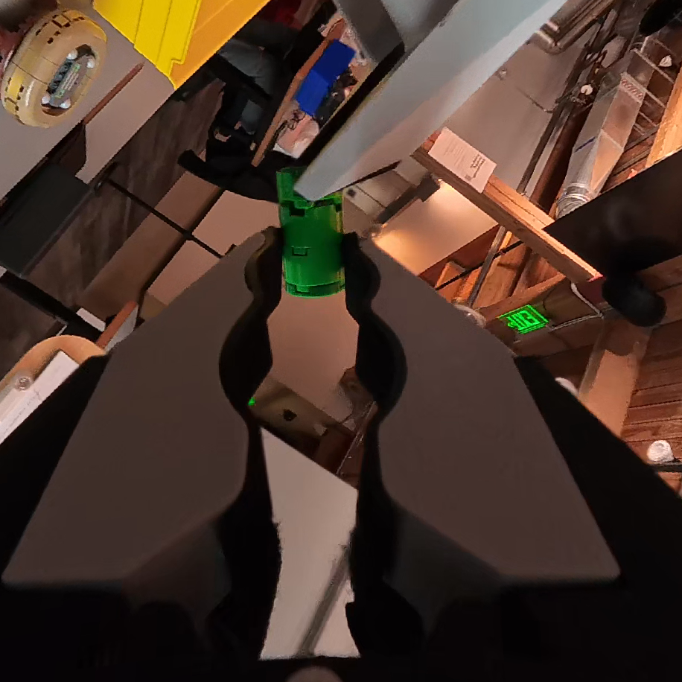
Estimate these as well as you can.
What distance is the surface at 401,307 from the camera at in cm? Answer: around 10.6 centimetres
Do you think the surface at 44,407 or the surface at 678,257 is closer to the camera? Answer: the surface at 44,407
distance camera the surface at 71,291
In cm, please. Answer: around 432.0 centimetres
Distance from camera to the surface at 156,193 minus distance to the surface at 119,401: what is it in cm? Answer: around 470.8 centimetres
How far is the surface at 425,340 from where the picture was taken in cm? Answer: around 9.9 centimetres
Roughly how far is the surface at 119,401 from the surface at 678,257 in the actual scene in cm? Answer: around 405.1 centimetres
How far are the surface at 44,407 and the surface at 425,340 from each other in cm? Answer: around 5.9 centimetres
